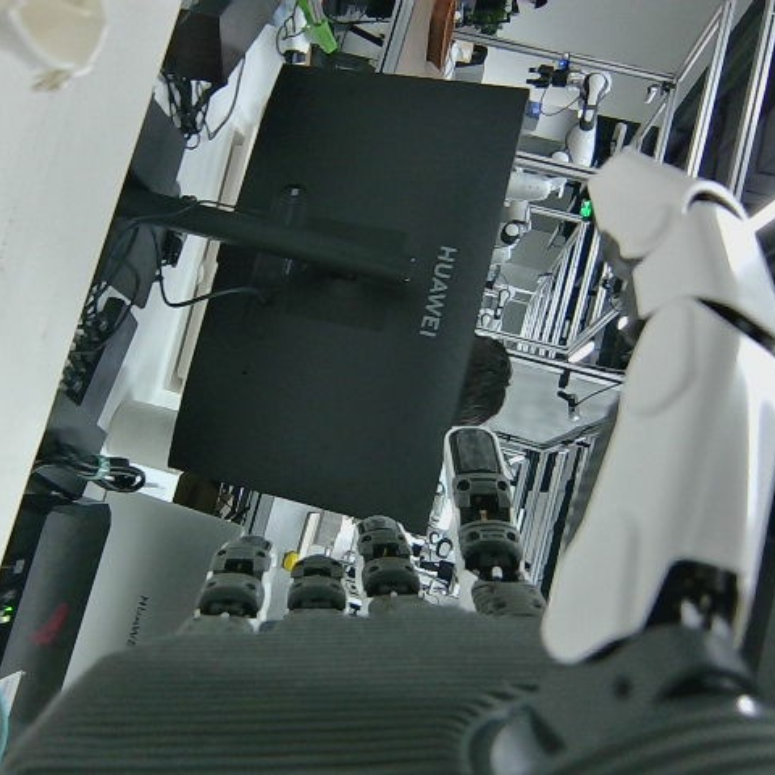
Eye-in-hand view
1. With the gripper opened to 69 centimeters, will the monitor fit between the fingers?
Yep.
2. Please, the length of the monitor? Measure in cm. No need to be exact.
Approx. 50 centimeters.
